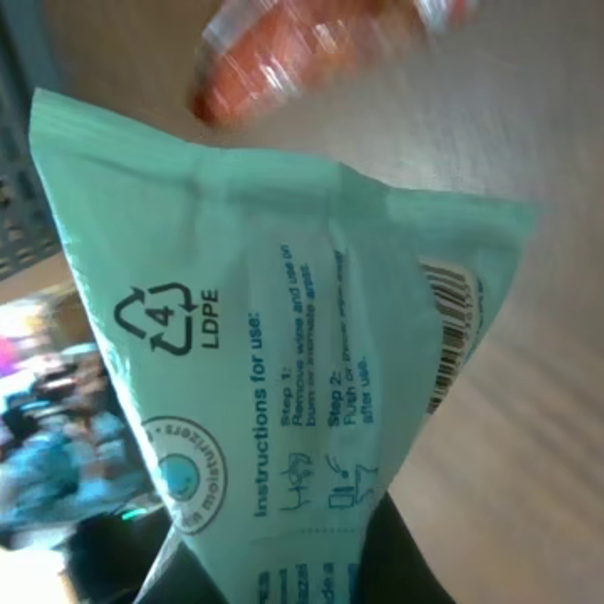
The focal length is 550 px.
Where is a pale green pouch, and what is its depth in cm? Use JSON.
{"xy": [292, 286], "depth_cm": 7.2}
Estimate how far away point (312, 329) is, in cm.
7.3
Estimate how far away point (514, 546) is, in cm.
18.1
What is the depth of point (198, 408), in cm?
6.8
